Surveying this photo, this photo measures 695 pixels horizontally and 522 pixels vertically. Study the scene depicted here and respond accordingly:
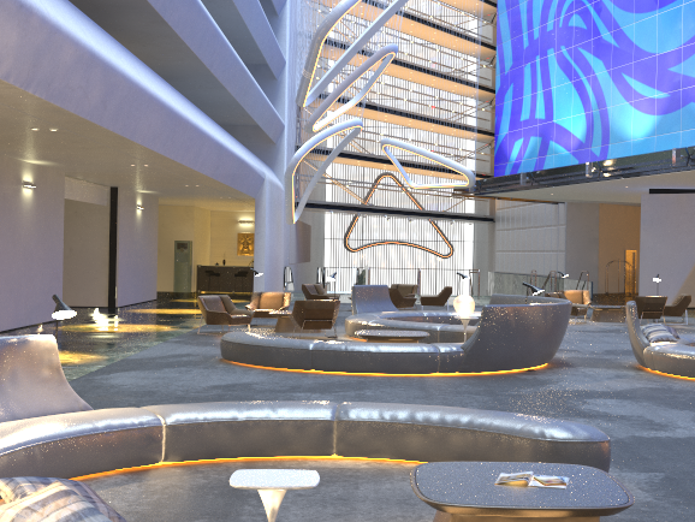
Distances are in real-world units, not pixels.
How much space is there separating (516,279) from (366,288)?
36.5m

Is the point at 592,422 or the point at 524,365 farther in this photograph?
the point at 524,365

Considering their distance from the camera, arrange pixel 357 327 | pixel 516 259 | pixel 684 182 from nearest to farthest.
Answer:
pixel 357 327, pixel 684 182, pixel 516 259

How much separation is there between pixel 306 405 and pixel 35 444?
7.45ft

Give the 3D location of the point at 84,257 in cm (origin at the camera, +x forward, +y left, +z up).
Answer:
(3052, 745, 9)

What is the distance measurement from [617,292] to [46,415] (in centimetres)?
4543

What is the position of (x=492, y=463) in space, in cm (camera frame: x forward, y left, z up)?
(651, -89, -124)

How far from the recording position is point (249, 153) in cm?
3425

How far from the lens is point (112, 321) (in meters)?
24.7

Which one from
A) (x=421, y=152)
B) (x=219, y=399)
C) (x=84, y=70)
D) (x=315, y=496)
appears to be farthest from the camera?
(x=421, y=152)

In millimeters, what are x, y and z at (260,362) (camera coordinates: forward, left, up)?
(15155, 1231, -1438)

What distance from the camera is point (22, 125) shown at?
51.9 feet

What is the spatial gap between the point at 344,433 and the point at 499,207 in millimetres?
55061

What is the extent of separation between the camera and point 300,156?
3639cm

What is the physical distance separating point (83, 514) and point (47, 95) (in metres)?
9.62

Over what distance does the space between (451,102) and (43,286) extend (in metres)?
39.2

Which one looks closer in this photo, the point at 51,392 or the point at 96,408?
the point at 51,392

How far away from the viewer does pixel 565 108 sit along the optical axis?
1533 inches

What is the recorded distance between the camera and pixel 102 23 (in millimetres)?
24091

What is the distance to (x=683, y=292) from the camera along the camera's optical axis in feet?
118

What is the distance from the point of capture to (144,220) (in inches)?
1331

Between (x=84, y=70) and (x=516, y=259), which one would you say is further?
(x=516, y=259)

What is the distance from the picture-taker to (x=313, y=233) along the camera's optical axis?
208ft
